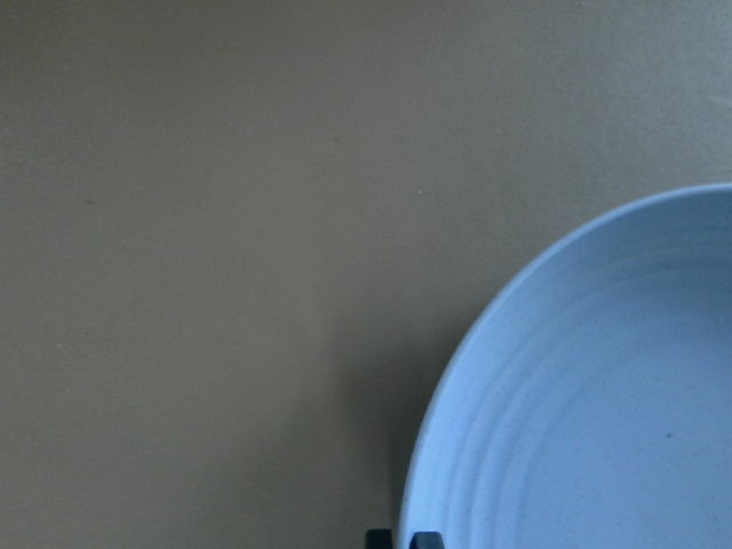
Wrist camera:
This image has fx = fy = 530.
**Question:** Depth reading at point (143, 318)?
**Answer:** 171 millimeters

**Question:** More than 100 millimeters between the camera and point (175, 399)? (Y/N)
**Answer:** Y

**Question:** In this picture, how far from the camera is point (299, 153)?
**Answer:** 181 millimeters

**Question:** Tell me how far into the scene point (593, 383) sits, measured from the camera.
**Answer:** 174 millimeters

